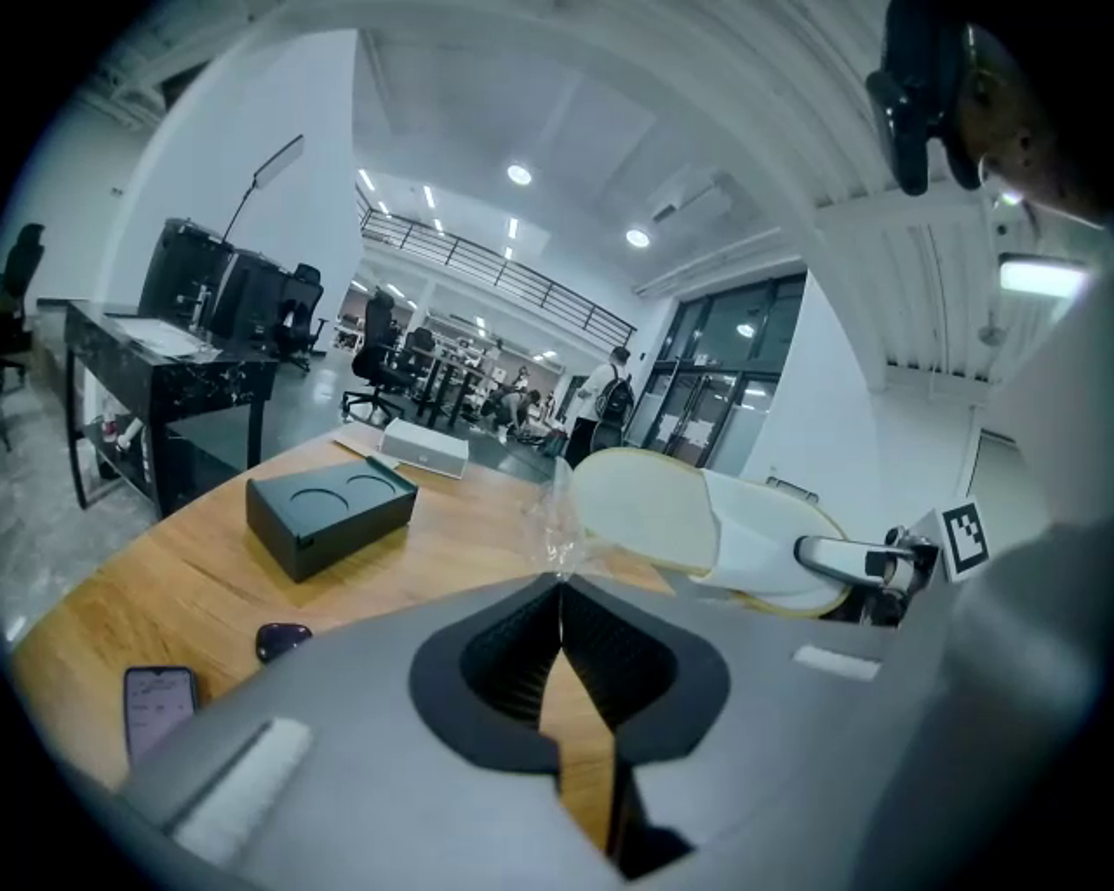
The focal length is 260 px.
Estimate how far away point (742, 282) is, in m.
3.96
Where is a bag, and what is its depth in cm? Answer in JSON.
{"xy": [617, 397], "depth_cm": 248.3}
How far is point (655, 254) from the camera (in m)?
4.92
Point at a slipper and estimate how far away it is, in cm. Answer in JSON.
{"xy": [624, 484], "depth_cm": 25.2}
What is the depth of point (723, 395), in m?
4.03
